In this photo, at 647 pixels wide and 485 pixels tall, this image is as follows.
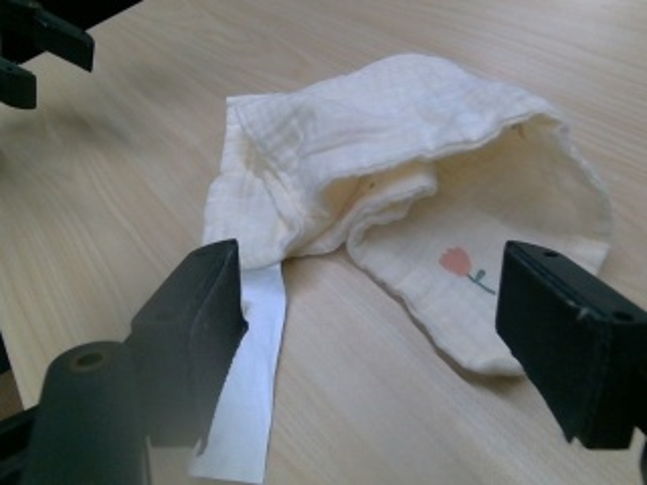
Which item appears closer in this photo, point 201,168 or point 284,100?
point 284,100

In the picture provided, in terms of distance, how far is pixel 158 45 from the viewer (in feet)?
1.358

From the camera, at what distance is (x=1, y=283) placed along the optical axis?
26.0 cm

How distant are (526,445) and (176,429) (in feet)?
0.420

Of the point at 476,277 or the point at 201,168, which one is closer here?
the point at 476,277

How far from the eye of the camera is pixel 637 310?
6.9 centimetres

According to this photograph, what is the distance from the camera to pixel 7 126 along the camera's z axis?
38.3cm

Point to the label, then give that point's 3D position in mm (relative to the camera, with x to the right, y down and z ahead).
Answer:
(247, 384), at (-31, 59, 183)

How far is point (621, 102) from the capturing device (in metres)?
0.239

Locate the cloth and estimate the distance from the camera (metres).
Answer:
[409, 172], 0.188 metres

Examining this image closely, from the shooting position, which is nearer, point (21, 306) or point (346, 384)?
point (346, 384)

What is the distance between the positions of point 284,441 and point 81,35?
29.3 cm

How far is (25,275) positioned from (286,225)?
16.1 centimetres

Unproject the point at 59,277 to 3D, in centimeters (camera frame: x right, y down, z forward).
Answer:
(-15.0, 2.0, 25.1)

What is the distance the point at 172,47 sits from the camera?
405 millimetres

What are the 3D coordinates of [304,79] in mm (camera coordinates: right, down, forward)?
(-14, -118, 319)

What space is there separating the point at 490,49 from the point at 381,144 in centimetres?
15.7

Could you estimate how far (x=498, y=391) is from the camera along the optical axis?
6.38 inches

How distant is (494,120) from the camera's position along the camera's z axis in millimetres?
176
